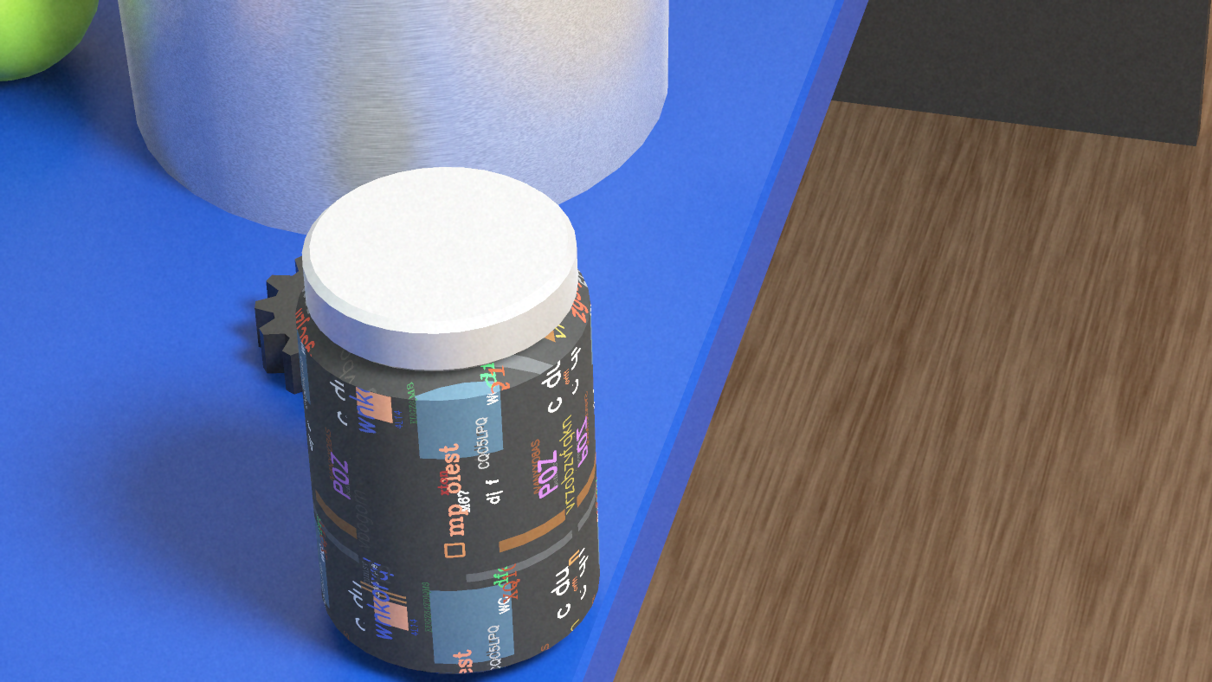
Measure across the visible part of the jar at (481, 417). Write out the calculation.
True size ≈ 7.1 cm
Opposite edges: (306, 434), (593, 407)
Size in the image = √((593 − 306)² + (434 − 407)²) = 288 px
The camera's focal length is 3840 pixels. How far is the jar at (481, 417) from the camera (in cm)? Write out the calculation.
Distance from the camera = focal length × true size ÷ size in the image = 3840 × 7.1 ÷ 288 = 94.7 cm
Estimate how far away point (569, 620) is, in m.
0.974
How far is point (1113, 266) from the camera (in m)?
2.567
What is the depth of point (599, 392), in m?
1.062
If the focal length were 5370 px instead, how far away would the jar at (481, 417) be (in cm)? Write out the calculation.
Distance from the camera = focal length × true size ÷ size in the image = 5370 × 7.1 ÷ 288 = 132.4 cm
